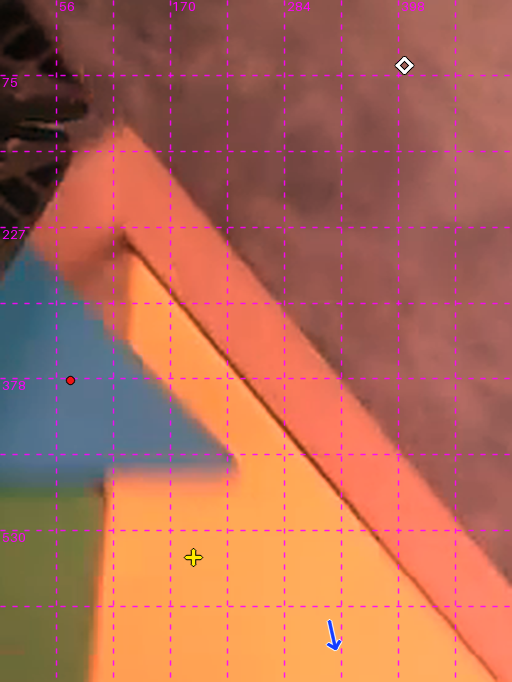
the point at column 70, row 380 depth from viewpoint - 6 inches
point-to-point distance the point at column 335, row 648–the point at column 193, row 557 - 1 inch
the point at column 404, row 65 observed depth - 6 inches
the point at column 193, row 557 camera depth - 6 inches
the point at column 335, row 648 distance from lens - 7 inches
